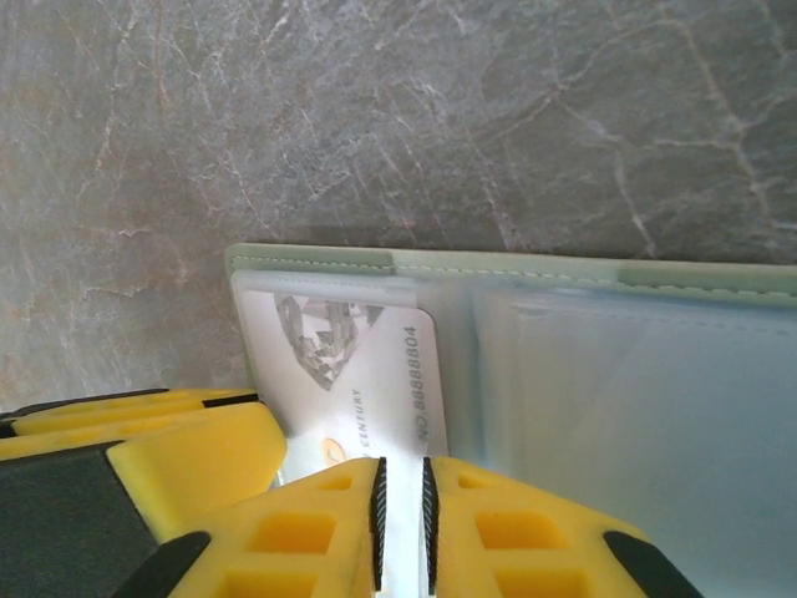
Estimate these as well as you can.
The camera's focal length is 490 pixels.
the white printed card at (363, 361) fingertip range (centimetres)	3
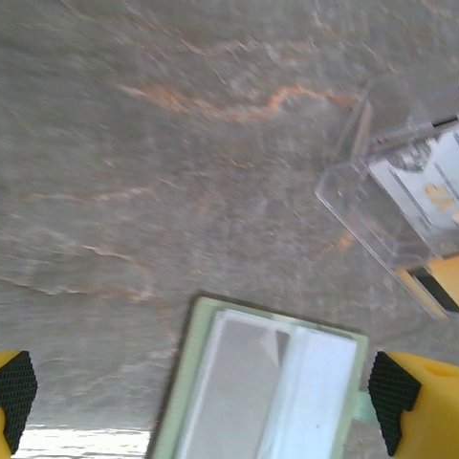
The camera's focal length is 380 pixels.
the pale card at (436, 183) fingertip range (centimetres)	22
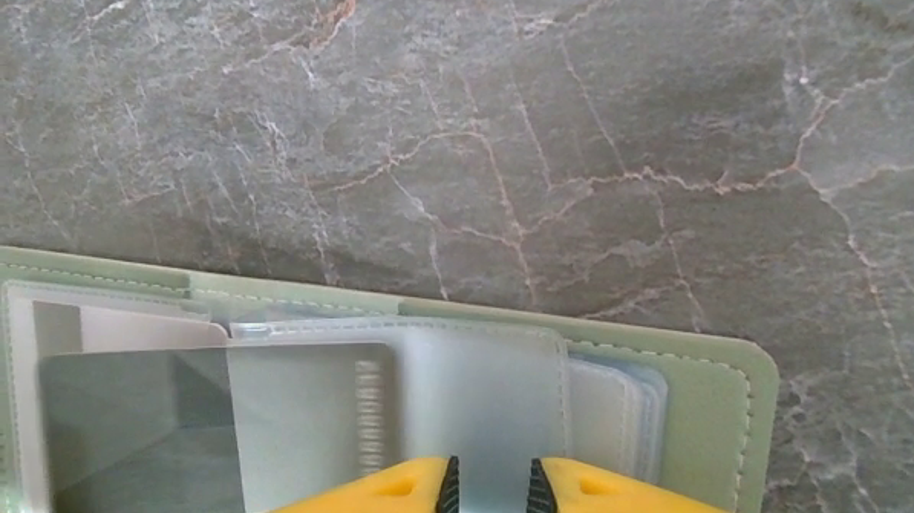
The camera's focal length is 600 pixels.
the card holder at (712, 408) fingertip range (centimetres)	3
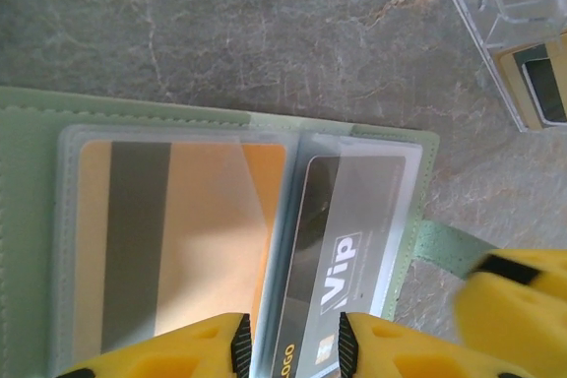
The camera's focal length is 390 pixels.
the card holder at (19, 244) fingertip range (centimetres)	6
